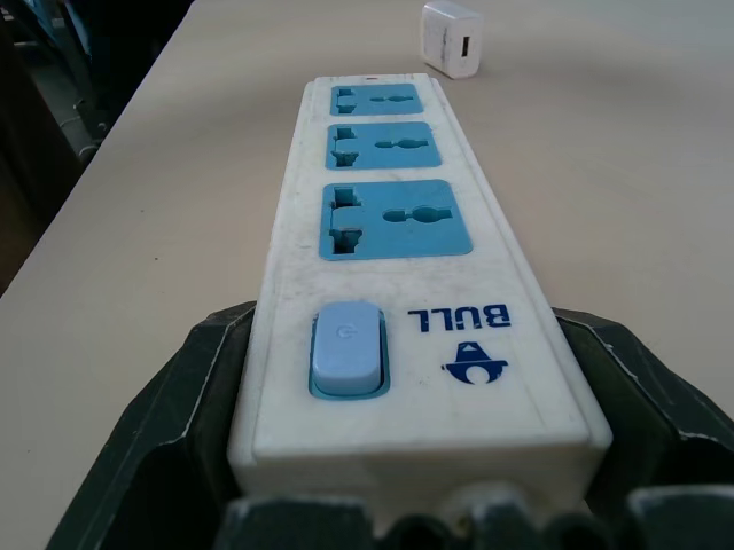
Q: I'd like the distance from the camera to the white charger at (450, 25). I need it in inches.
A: 10.3 inches.
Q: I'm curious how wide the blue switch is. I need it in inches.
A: 0.4 inches.
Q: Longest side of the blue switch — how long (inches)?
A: 0.6 inches.
